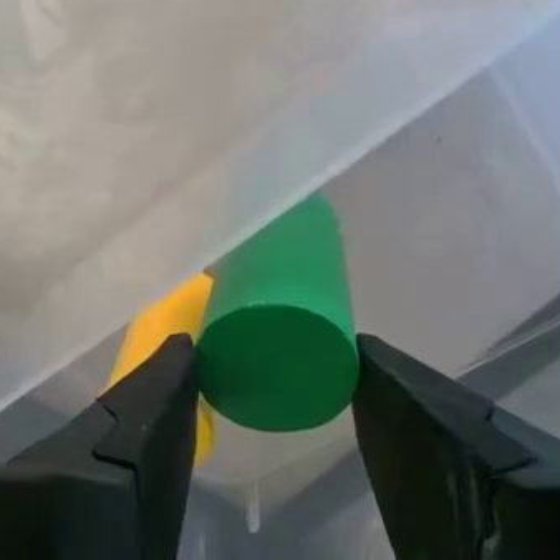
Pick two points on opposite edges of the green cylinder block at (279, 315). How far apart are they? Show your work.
Actual size ≈ 2.6 cm
Endpoints: (203, 325), (349, 306)
Apparent size = sqrt((349 - 203)^2 + (325 - 306)^2) = 147 px
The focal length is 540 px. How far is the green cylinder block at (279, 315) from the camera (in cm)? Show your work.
Depth = focal length * actual size / apparent size = 540 * 2.6 / 147 = 9.6 cm
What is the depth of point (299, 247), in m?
0.11
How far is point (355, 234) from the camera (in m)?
0.18
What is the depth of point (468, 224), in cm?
17.3
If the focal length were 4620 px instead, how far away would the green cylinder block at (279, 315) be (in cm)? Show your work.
Depth = focal length * actual size / apparent size = 4620 * 2.6 / 147 = 81.7 cm
